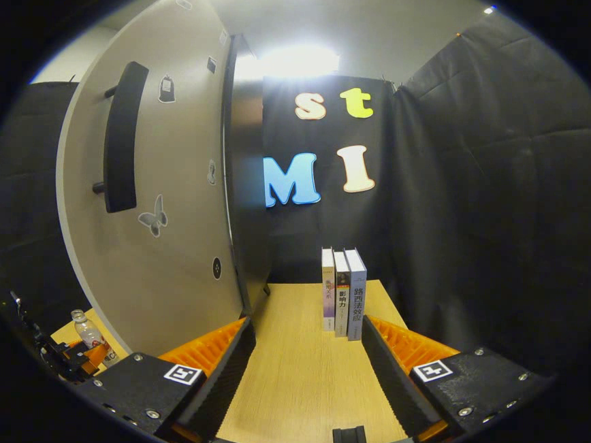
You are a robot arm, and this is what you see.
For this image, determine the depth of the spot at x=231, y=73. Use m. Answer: 0.362
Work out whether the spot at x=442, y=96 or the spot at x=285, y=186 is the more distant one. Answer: spot at x=285, y=186
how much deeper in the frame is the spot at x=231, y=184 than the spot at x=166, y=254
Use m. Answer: 0.200
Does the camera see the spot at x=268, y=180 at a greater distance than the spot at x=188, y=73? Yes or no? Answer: Yes
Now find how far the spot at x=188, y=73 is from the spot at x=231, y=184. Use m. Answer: 0.262
